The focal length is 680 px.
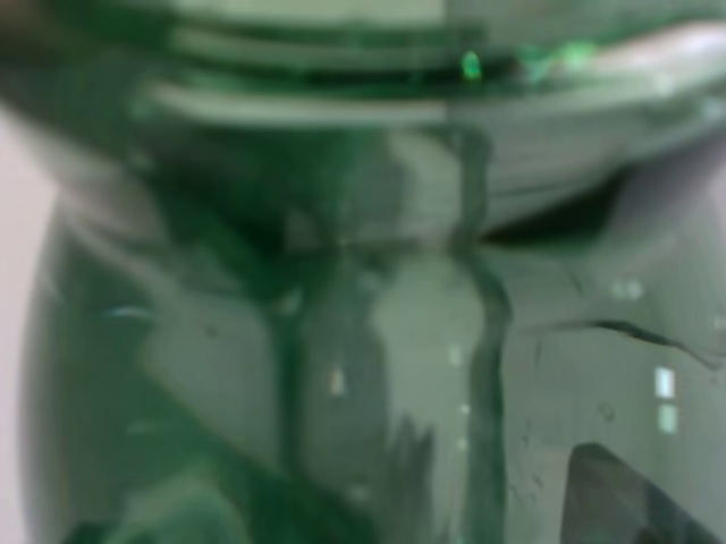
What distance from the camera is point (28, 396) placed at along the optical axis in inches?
7.48

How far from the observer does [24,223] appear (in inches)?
7.62

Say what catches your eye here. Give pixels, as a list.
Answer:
- blurred green bottle [342, 341]
